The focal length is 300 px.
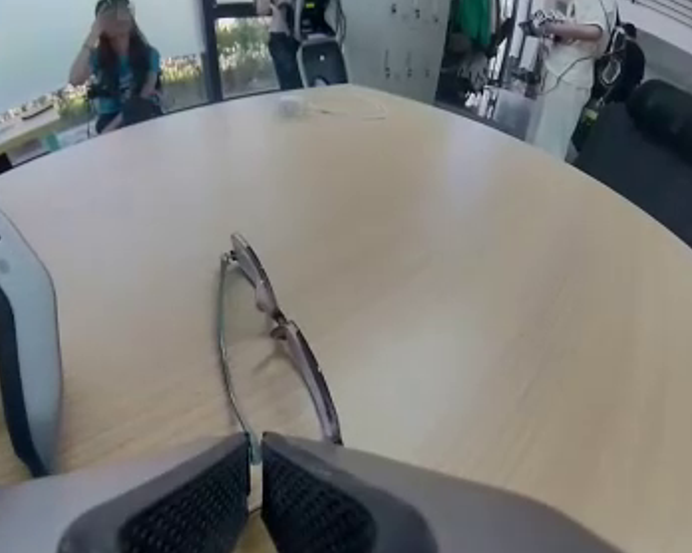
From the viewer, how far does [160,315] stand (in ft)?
0.549

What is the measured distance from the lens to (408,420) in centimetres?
15.2

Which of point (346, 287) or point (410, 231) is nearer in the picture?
point (346, 287)

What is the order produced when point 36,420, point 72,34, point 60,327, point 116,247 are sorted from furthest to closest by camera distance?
point 72,34 → point 116,247 → point 60,327 → point 36,420

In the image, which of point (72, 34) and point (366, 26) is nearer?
point (72, 34)

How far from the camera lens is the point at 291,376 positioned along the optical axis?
0.158 m

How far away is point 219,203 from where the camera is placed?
0.875 ft

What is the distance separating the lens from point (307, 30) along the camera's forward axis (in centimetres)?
141.0

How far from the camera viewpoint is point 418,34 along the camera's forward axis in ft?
6.610

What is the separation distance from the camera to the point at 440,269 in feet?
0.795

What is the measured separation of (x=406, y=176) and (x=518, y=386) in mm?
256

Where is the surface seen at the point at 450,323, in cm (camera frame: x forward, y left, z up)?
(20.4, -7.0, -3.0)

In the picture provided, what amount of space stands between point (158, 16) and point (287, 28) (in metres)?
0.871

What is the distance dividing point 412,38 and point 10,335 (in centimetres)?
270.5

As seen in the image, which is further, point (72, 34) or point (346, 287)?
point (72, 34)

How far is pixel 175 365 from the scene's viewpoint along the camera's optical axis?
147 mm

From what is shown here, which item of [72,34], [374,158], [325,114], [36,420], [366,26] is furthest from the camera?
[366,26]

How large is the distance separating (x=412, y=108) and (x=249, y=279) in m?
0.565

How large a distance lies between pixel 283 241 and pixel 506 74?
528.6 centimetres

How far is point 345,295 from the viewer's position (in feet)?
0.677

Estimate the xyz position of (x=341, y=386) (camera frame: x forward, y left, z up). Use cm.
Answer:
(15.9, 0.1, -5.9)

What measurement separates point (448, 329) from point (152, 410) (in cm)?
18.5

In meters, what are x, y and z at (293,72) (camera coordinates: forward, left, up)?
(1.521, 0.240, 1.162)
